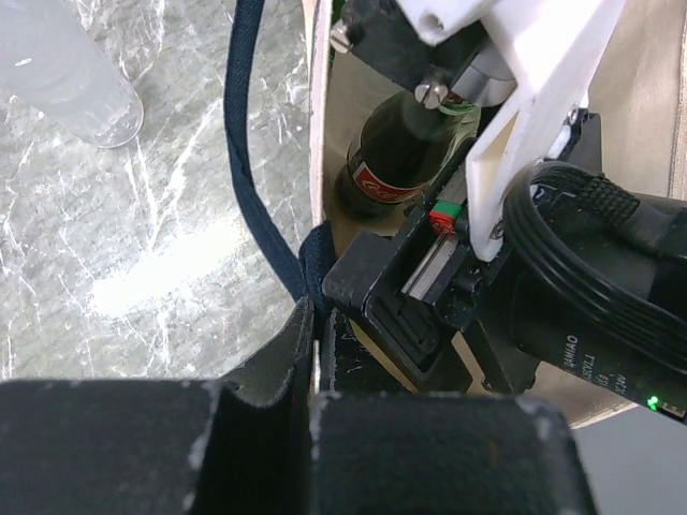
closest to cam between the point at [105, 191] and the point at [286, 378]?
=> point at [286, 378]
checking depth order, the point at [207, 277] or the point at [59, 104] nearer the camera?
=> point at [59, 104]
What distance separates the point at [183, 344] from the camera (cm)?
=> 37.7
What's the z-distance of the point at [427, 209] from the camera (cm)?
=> 11.5
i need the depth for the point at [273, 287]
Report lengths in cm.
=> 38.8
